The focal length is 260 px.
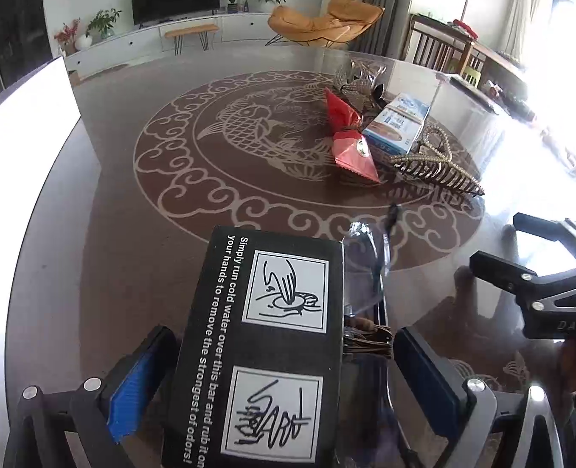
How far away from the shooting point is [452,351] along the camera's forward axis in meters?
0.118

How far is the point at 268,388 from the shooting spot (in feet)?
0.241

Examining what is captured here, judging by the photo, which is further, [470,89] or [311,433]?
[470,89]

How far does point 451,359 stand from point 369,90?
0.892ft

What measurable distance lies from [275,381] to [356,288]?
75 millimetres

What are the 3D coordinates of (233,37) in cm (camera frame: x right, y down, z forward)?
(-51.6, -196.9, 201.5)

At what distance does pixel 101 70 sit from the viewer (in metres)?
1.772

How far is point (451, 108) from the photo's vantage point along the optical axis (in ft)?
1.182

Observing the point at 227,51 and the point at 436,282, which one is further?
the point at 227,51

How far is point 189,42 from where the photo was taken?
189.5 centimetres

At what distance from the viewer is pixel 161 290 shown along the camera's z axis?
0.126 meters

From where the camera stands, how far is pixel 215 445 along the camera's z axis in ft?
0.195

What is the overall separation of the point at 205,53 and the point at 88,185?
38.6cm

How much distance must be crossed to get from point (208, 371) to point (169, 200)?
0.410 ft

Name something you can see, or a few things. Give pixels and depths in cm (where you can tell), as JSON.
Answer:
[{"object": "bright white panel", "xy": [12, 137]}, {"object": "black box", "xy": [262, 354], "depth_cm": 8.0}]

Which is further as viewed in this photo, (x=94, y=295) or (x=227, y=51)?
(x=227, y=51)

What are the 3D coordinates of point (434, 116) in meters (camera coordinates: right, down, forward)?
(0.214, -0.176, 0.312)

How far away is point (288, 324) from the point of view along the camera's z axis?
0.288 ft
